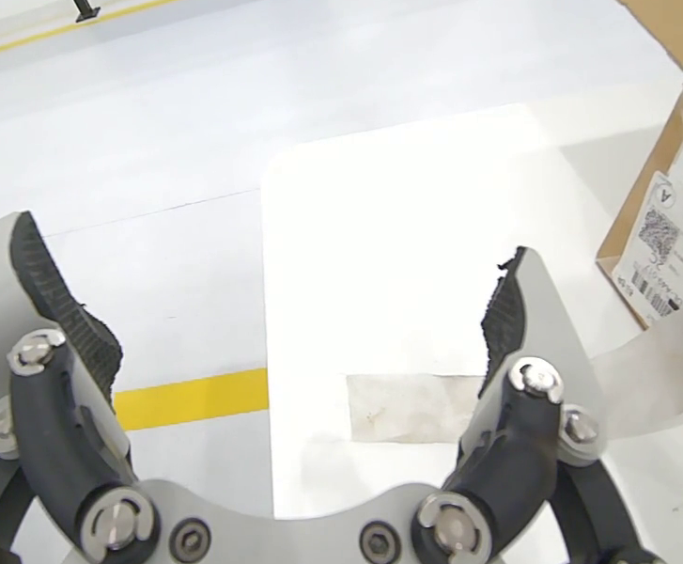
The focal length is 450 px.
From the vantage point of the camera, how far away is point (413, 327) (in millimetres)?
369

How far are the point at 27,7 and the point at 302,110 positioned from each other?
6.931ft

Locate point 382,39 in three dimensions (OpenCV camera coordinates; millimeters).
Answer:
(178, -993, 1789)

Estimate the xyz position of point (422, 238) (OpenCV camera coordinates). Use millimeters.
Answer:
(72, -39, 415)

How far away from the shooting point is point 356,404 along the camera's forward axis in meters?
0.341

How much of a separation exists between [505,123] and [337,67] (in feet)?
4.645

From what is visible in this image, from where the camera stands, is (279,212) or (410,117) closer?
(279,212)

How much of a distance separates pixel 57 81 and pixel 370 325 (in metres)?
2.313

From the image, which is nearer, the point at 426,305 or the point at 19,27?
the point at 426,305

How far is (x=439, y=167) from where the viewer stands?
0.458 meters

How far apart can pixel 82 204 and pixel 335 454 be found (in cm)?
144.6

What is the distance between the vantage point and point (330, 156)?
0.480m

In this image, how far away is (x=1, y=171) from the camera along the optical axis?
1573mm

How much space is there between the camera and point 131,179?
4.785ft

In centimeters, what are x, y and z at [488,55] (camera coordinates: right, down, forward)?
(54.8, -83.0, 164.6)

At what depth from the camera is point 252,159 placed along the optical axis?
145.1 cm

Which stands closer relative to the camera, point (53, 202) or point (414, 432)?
point (414, 432)

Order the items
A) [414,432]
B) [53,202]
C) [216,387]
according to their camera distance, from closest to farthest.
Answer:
[414,432] → [216,387] → [53,202]

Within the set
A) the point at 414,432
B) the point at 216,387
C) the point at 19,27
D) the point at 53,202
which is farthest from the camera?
the point at 19,27

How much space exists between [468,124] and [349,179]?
0.144 metres

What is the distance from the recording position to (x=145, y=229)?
1.321 metres

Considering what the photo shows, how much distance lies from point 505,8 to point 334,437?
6.735 feet

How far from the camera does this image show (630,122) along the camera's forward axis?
0.475 m
